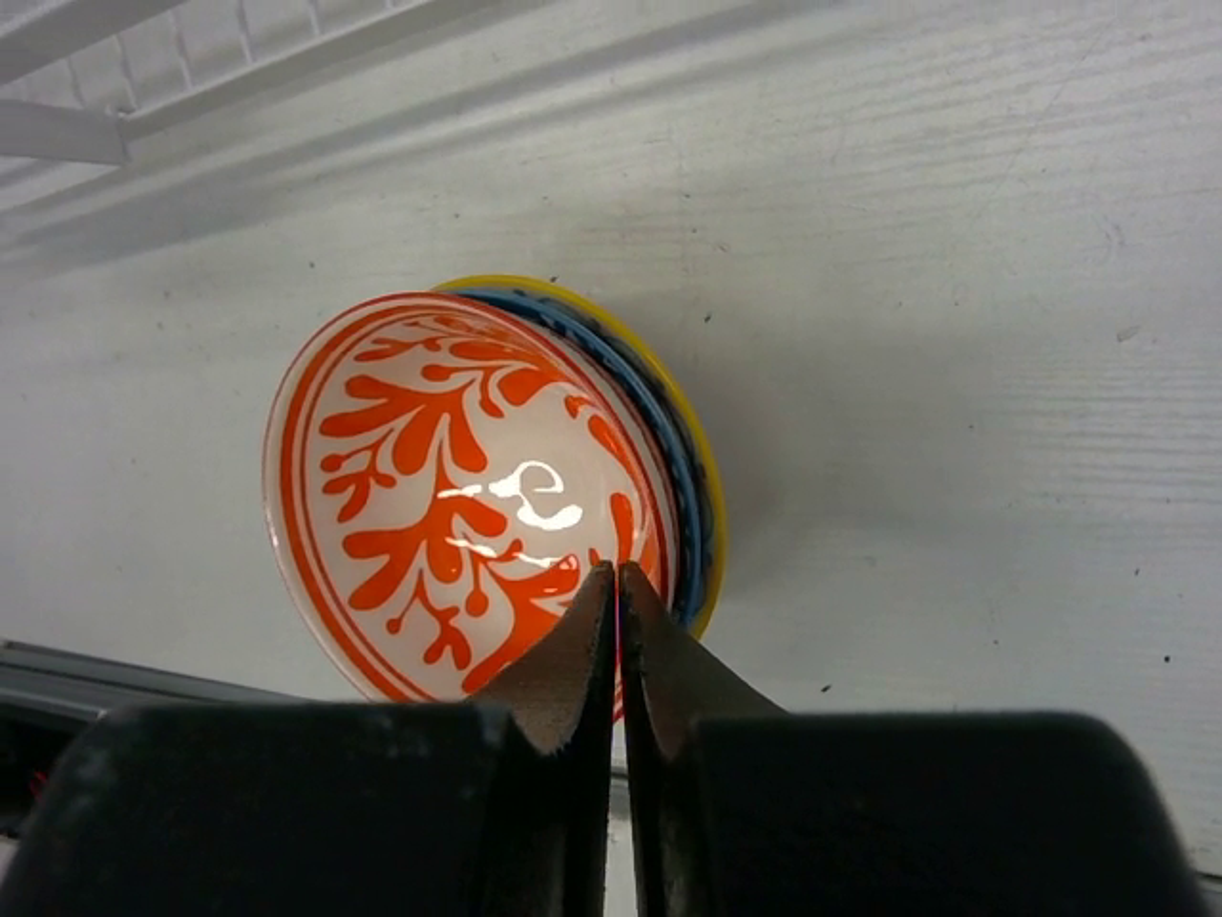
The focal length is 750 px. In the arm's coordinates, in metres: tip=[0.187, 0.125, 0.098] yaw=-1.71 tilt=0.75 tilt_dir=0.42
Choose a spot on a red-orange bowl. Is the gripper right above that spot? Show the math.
Red-orange bowl: at (459, 478)
Spot straight below the gripper: (752, 460)
Offset right in the image ~ -0.071 m
Offset up in the image ~ -0.003 m
Image right, in the arm's axes = (cos(yaw), sin(yaw)) = (cos(-1.71), sin(-1.71)) = (-0.139, -0.990)
Image up, in the arm's axes = (-sin(yaw), cos(yaw)) = (0.990, -0.139)
Move = offset right * image right + offset up * image up = -0.071 * (-0.139, -0.990) + (-0.003) * (0.990, -0.139) = (0.007, 0.071) m
New position = tip + move = (0.187, 0.125) + (0.007, 0.071) = (0.194, 0.196) m
Distance to move = sqrt(0.007**2 + 0.071**2) = 0.071 m
Lined up (within 0.02 m)? 0.071 >= 0.02, so no
